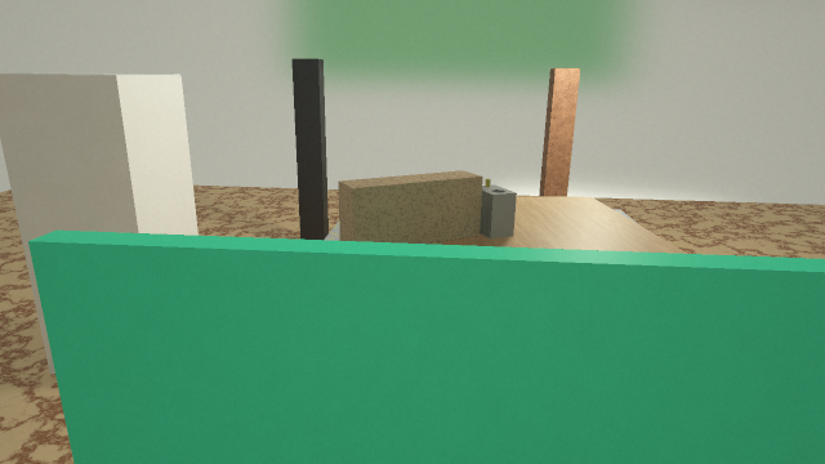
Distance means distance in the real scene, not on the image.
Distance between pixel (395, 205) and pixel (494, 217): 0.179 m
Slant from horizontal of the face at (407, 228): 90 degrees
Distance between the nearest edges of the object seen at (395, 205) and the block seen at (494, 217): 0.009 m
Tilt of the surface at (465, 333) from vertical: 0 degrees
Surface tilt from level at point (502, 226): 90 degrees
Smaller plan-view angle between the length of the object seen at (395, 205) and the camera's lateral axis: 28 degrees
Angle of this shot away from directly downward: 73 degrees
